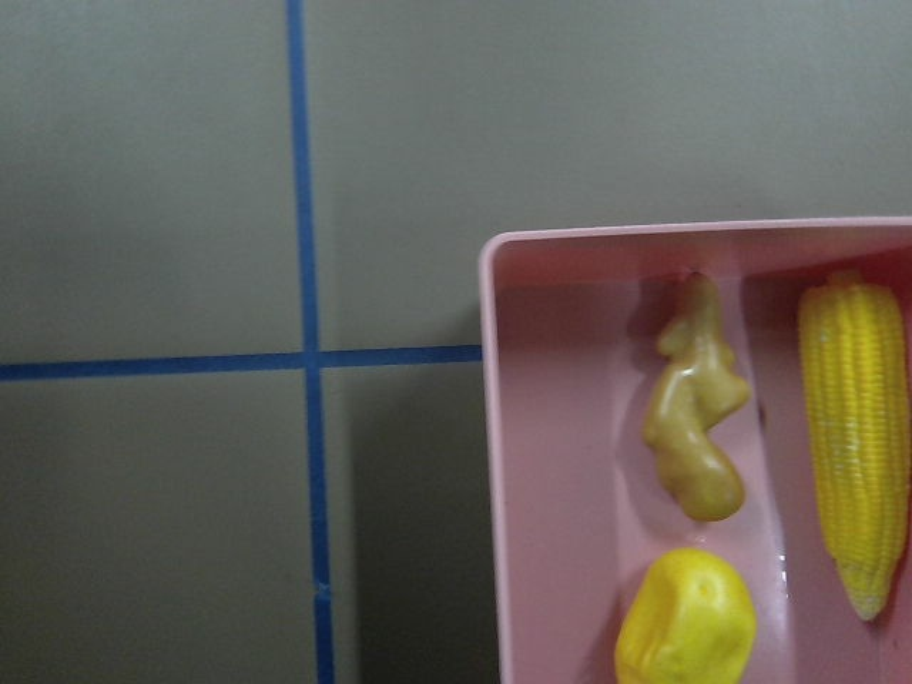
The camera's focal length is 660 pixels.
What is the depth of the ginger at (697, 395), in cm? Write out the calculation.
Real size: about 13.4 cm
Opposite edges: (690, 516), (704, 275)
Size in the image = sqrt((704 - 690)^2 + (516 - 275)^2) = 241 px
Distance from the camera = focal length * real size / size in the image = 660 * 13.4 / 241 = 36.7 cm
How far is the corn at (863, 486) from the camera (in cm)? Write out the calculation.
Real size: about 18.9 cm
Opposite edges: (846, 273), (874, 616)
Size in the image = sqrt((874 - 846)^2 + (616 - 273)^2) = 344 px
Distance from the camera = focal length * real size / size in the image = 660 * 18.9 / 344 = 36.3 cm
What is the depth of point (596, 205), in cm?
40.0
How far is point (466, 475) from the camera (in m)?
0.394
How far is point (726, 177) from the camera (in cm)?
40.1
